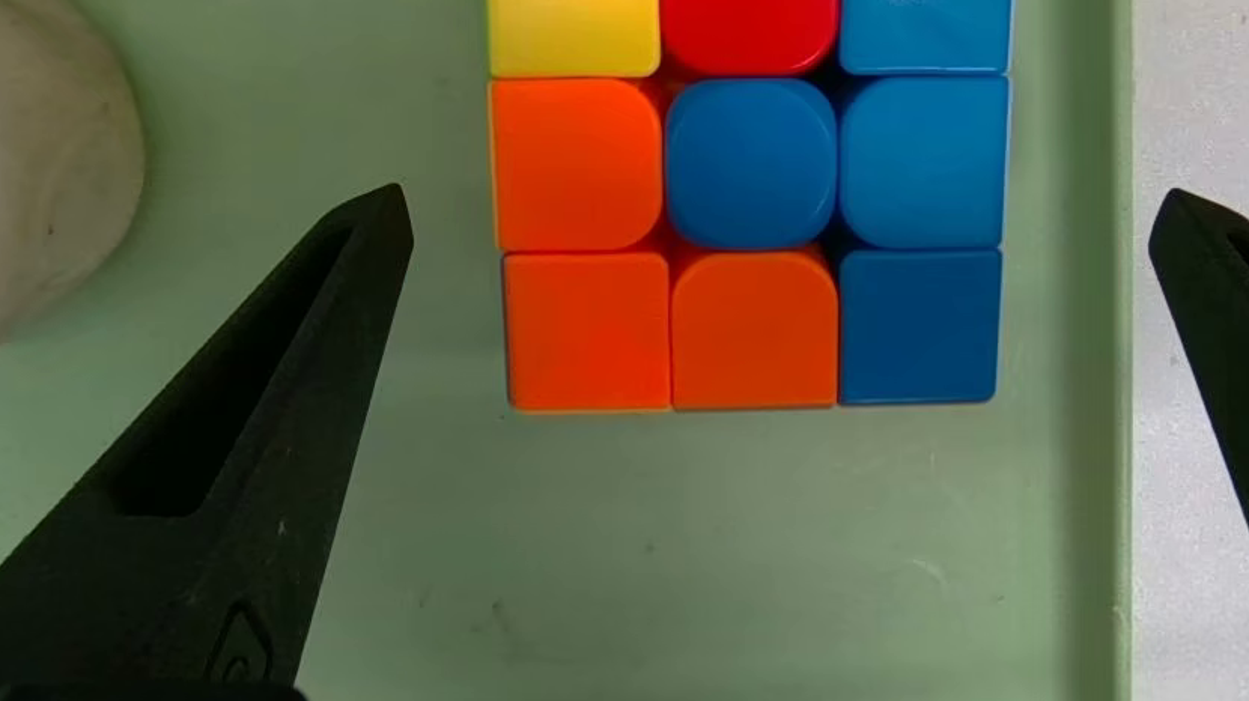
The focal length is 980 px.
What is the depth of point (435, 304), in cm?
16.4
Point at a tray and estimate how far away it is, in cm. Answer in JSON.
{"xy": [735, 594], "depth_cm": 17.5}
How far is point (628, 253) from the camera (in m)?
0.106
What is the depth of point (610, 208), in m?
0.105
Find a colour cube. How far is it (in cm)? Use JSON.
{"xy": [754, 38], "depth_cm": 10.2}
